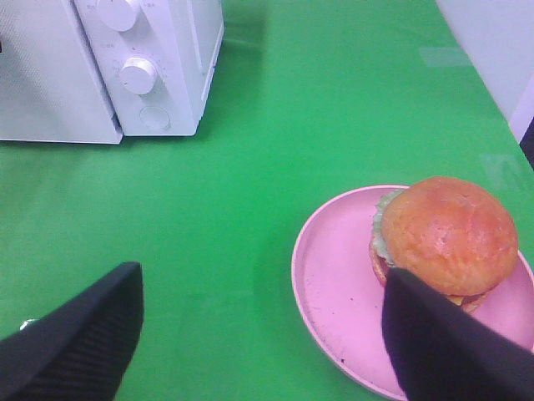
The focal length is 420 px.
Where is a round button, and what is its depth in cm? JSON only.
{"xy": [138, 74], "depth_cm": 44.4}
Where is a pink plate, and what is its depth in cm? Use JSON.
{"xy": [338, 290], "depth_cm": 39.0}
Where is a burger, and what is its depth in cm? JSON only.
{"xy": [442, 229], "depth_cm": 31.7}
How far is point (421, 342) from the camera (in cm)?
9.7
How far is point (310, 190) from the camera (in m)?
0.478
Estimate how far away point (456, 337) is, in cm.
8.3
